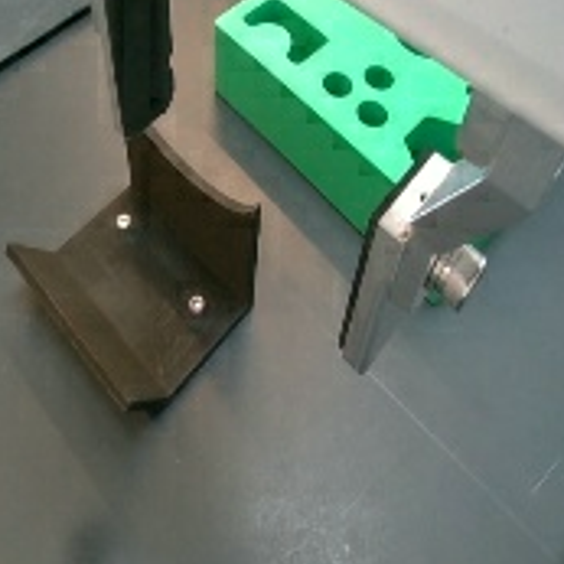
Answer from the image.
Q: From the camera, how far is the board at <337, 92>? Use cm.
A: Approx. 39.6 cm.
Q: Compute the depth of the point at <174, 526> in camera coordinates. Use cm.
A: Approx. 27.5 cm.
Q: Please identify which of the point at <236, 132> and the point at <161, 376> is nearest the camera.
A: The point at <161, 376>.
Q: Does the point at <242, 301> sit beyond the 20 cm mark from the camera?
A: Yes.
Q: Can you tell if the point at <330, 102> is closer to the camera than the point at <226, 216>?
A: No.
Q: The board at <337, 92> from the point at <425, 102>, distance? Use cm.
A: Approx. 6.3 cm.
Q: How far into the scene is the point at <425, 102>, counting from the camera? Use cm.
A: Approx. 37.8 cm.
